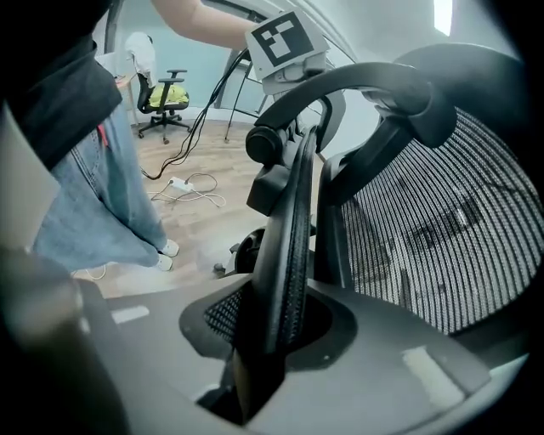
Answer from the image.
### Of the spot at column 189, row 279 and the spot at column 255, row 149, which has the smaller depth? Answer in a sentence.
Comparing the spot at column 189, row 279 with the spot at column 255, row 149, the nearer to the camera is the spot at column 255, row 149.

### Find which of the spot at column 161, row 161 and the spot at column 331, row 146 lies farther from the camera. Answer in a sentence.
Measured from the camera, the farther of the spot at column 161, row 161 and the spot at column 331, row 146 is the spot at column 331, row 146.

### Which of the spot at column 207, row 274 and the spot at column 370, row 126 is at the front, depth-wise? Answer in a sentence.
Looking at the spot at column 207, row 274 and the spot at column 370, row 126, the camera sits closer to the spot at column 207, row 274.

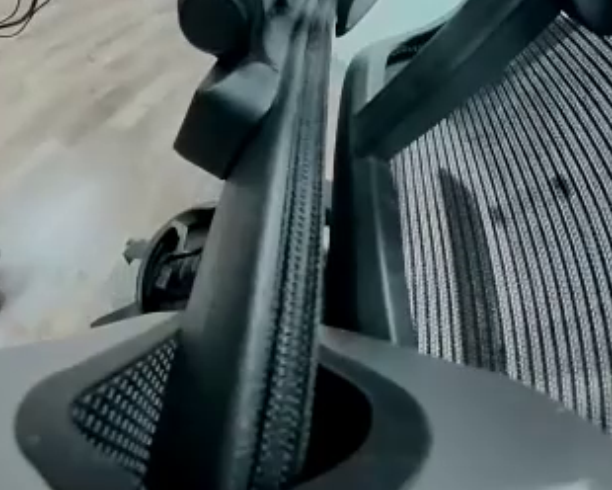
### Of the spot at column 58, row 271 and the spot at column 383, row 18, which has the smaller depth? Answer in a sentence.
Comparing the spot at column 58, row 271 with the spot at column 383, row 18, the nearer to the camera is the spot at column 58, row 271.

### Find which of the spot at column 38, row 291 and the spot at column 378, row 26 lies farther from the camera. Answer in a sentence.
Measured from the camera, the farther of the spot at column 38, row 291 and the spot at column 378, row 26 is the spot at column 378, row 26.

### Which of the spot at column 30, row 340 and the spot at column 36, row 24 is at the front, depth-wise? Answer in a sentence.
Looking at the spot at column 30, row 340 and the spot at column 36, row 24, the camera sits closer to the spot at column 30, row 340.

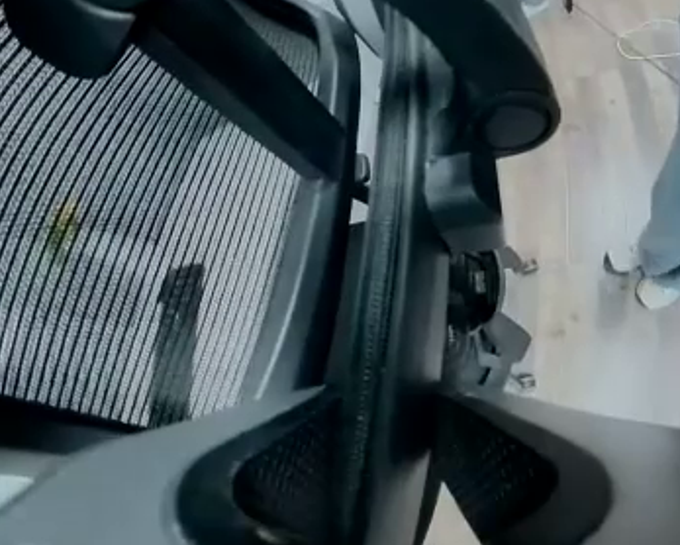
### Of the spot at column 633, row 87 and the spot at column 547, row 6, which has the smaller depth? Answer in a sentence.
Comparing the spot at column 633, row 87 with the spot at column 547, row 6, the nearer to the camera is the spot at column 633, row 87.

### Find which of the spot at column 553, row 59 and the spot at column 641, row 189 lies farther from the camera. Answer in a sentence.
Measured from the camera, the farther of the spot at column 553, row 59 and the spot at column 641, row 189 is the spot at column 553, row 59.

